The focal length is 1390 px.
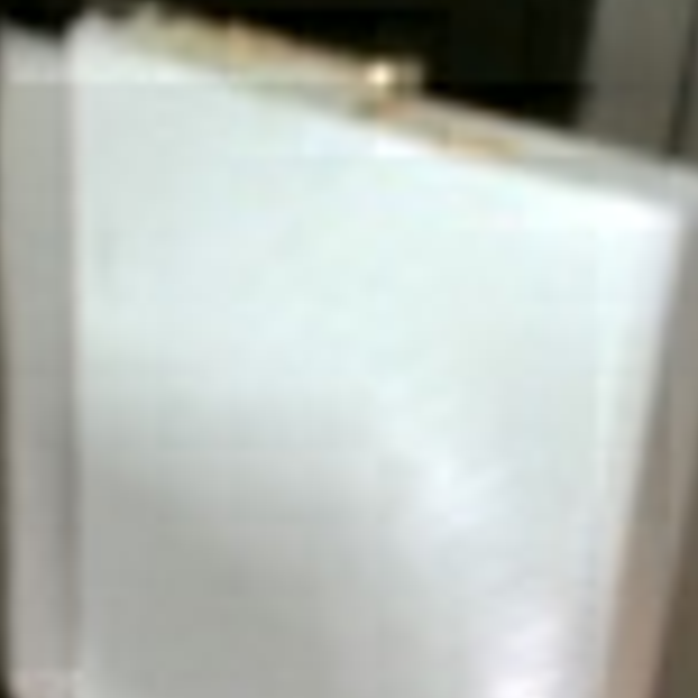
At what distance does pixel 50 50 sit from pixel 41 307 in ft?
0.04

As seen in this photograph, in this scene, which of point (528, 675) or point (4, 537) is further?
point (4, 537)

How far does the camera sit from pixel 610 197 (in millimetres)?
45

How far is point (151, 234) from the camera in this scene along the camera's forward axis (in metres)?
0.06

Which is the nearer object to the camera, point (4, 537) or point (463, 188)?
point (463, 188)

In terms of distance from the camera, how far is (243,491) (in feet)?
0.20

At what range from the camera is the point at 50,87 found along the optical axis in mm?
70

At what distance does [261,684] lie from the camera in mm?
63

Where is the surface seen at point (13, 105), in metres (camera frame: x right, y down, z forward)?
(-0.017, -0.012, 0.071)

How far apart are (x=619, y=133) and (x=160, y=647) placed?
5.2cm

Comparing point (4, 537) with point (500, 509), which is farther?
point (4, 537)

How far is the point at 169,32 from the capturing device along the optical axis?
0.06m

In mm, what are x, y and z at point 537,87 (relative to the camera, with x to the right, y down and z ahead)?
(13, -18, 94)

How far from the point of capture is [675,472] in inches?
1.91

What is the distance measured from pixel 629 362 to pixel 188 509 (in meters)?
0.03

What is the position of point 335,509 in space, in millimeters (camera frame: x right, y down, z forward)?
(-1, 7, 57)

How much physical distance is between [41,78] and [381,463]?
0.03 m

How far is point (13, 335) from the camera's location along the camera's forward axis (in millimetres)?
76

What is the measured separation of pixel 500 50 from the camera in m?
0.09

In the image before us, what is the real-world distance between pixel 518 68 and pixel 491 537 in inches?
1.93

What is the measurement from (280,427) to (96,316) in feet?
0.04
